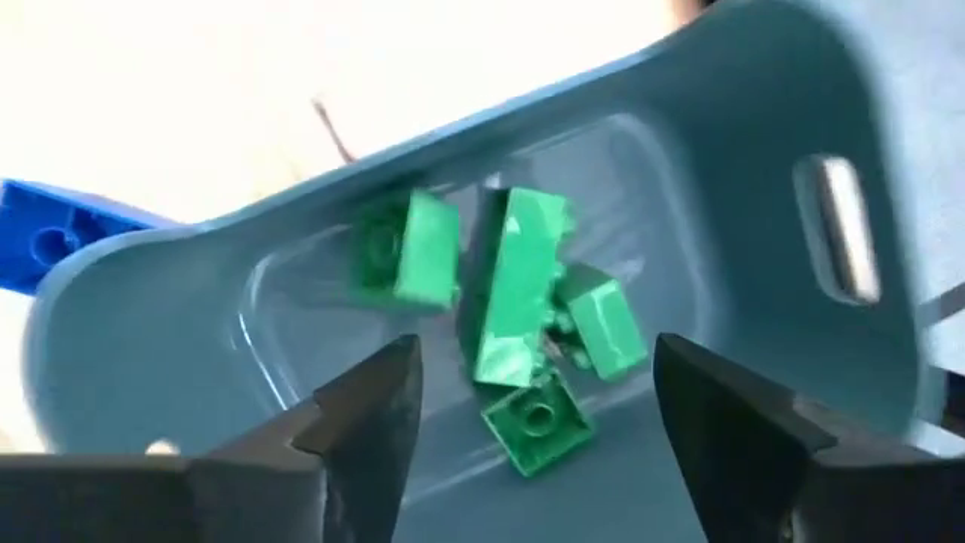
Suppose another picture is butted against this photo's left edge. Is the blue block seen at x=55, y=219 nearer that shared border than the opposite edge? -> yes
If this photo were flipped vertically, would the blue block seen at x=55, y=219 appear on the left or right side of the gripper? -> left
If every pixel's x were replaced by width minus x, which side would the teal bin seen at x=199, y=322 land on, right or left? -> right
